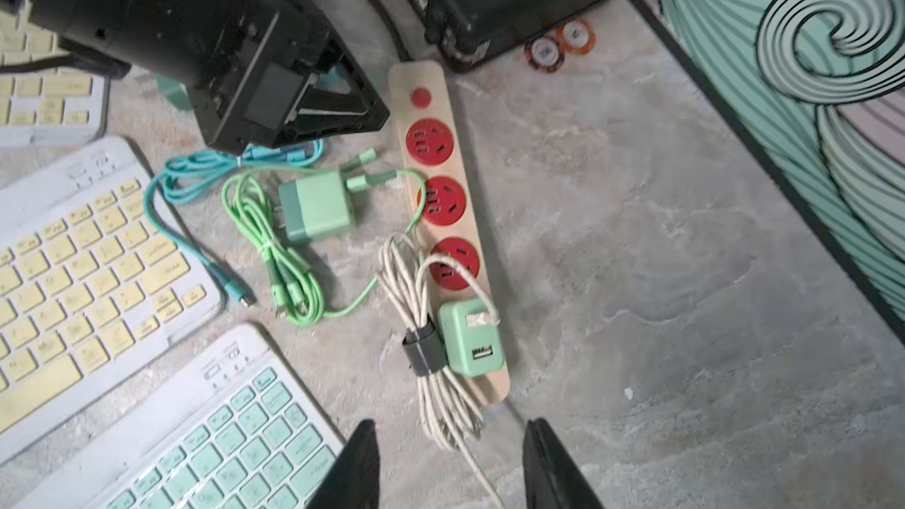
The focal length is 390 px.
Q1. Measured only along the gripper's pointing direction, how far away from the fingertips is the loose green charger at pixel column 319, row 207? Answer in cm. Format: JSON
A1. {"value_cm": 19.1}

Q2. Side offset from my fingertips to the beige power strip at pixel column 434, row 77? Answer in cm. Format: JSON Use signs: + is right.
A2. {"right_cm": -0.9}

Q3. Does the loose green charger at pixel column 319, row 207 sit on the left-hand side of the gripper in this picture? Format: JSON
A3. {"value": true}

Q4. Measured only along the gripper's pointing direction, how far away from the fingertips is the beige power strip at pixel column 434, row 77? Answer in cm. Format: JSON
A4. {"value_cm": 27.2}

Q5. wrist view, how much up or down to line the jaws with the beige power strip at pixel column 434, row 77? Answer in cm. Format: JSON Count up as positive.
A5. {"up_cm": 4.4}

